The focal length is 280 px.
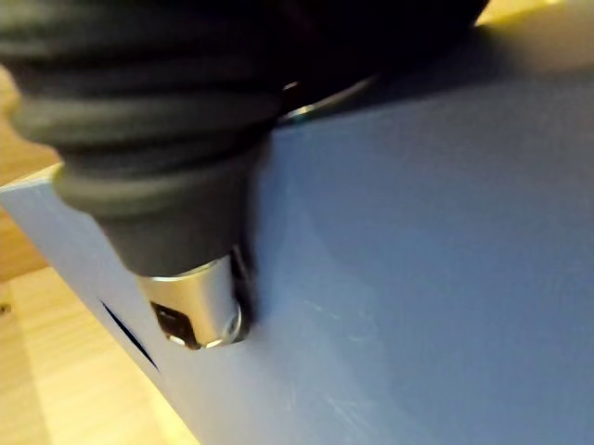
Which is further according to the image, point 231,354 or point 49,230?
point 49,230

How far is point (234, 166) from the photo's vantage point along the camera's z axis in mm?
61

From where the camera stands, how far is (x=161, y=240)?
6.4cm

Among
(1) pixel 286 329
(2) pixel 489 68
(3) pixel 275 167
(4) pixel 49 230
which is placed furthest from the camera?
(4) pixel 49 230

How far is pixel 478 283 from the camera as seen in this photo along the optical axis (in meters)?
0.05

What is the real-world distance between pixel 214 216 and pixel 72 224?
0.414 ft

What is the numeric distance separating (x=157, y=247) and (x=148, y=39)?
0.137ft

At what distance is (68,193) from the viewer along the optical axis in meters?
0.06

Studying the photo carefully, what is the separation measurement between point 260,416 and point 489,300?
103mm

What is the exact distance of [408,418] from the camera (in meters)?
0.09

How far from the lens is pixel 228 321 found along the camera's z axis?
7.9cm

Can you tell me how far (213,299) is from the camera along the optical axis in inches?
2.85

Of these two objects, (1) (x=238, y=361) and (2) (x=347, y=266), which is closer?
(2) (x=347, y=266)

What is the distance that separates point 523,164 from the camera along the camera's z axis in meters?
0.04

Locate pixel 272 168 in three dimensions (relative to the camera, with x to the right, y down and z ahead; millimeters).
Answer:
(-4, -14, 60)

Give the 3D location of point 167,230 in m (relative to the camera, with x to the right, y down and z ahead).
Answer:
(-0.028, -0.001, 0.064)

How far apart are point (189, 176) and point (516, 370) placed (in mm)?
81

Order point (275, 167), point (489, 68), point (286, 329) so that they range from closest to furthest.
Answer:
point (489, 68), point (275, 167), point (286, 329)

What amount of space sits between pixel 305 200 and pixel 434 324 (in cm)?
3.9

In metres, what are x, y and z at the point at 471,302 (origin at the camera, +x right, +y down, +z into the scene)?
(0.036, 0.014, 0.054)

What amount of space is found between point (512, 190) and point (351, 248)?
0.097 ft

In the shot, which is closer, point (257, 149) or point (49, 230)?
point (257, 149)

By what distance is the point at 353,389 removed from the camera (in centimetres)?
8.9
